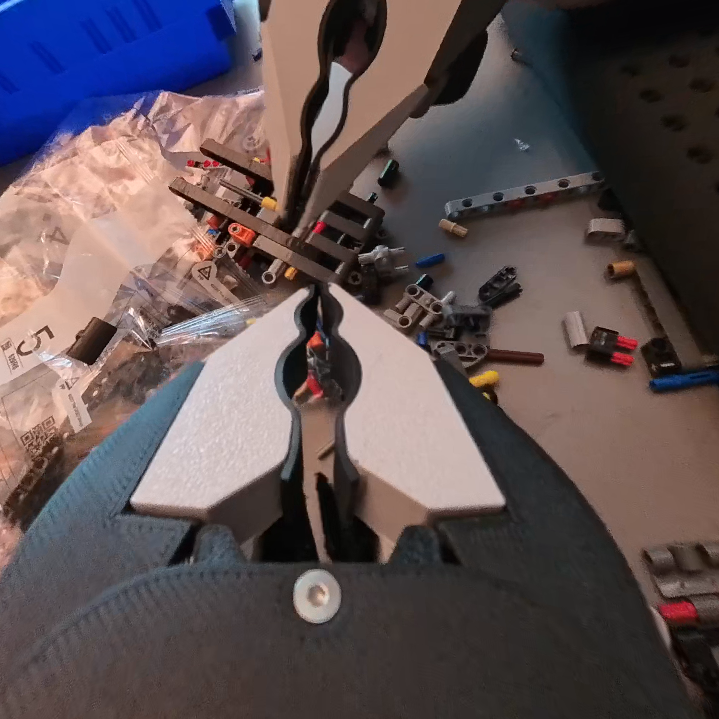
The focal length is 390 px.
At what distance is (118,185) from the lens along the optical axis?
20.1 cm

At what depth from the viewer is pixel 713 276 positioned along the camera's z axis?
0.551 ft

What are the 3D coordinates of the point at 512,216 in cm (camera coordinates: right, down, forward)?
(8.2, -8.1, 21.7)

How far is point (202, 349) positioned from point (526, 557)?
6.48 inches

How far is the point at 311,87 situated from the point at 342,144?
0.070 feet

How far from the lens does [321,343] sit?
0.192 m

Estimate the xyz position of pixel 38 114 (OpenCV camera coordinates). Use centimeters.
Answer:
(-29.4, -22.5, 30.3)

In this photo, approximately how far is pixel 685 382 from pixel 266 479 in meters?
0.178

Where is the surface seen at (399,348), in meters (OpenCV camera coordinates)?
(0.009, -0.004, 0.101)

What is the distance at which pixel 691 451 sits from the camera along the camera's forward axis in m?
0.167

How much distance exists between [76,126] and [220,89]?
0.126 meters

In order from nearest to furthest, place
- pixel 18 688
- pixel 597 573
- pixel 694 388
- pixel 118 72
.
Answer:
pixel 18 688 < pixel 597 573 < pixel 694 388 < pixel 118 72

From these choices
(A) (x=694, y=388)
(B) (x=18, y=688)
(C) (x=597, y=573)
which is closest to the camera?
(B) (x=18, y=688)

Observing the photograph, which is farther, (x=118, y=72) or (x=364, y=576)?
(x=118, y=72)

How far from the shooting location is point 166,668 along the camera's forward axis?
0.145 ft

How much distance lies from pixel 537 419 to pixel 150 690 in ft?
0.556

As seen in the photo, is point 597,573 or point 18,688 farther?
point 597,573

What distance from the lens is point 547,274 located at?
7.95 inches

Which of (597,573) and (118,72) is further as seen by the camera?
(118,72)

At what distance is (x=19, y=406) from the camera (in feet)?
0.582

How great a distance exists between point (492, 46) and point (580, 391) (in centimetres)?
25.1

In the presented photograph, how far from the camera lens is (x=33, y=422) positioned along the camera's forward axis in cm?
17.3

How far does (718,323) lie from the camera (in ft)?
0.545
